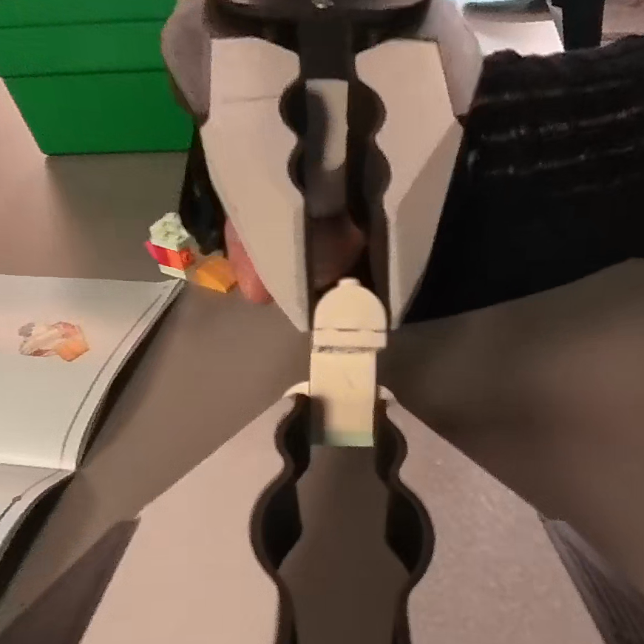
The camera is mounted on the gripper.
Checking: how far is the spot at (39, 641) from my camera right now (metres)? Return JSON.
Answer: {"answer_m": 0.07}
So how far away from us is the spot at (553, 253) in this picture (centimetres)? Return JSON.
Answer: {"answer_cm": 30}
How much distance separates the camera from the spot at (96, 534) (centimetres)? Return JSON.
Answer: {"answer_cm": 20}
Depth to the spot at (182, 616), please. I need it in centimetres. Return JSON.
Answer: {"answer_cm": 7}
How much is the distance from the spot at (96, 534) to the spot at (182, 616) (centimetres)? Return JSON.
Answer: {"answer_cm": 14}
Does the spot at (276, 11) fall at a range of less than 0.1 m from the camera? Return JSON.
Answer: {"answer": false}
